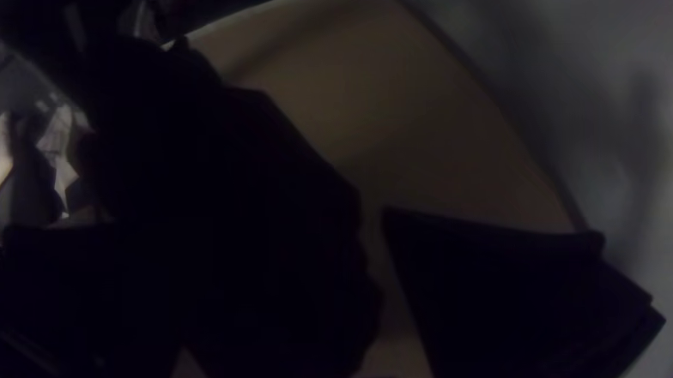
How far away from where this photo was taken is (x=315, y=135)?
47.5cm

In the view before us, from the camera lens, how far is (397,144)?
46.3cm

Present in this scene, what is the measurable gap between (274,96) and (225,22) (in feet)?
0.924

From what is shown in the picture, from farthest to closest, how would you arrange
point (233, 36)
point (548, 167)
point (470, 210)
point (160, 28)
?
point (160, 28) → point (233, 36) → point (548, 167) → point (470, 210)

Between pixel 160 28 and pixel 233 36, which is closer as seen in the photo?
pixel 233 36

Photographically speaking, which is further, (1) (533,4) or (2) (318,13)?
(2) (318,13)

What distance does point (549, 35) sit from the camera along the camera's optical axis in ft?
1.240

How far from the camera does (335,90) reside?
50.6cm

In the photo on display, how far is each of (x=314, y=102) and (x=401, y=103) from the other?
15.3 centimetres

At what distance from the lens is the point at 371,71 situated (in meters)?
0.520

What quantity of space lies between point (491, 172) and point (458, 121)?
10.7 centimetres

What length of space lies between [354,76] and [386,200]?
0.792 ft

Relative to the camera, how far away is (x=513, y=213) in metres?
0.413

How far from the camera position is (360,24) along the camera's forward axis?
0.571m

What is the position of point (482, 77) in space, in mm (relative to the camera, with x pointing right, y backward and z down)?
(330, -564, -231)

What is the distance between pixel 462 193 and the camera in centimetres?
43.0

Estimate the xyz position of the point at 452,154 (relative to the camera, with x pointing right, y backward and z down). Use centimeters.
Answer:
(19.0, -45.4, -5.0)
